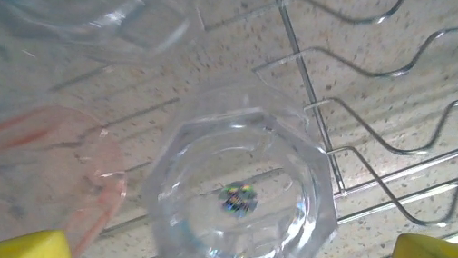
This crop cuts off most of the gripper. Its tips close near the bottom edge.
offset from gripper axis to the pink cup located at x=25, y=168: 137 mm left, 62 mm down.
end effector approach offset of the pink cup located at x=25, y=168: 126 mm.
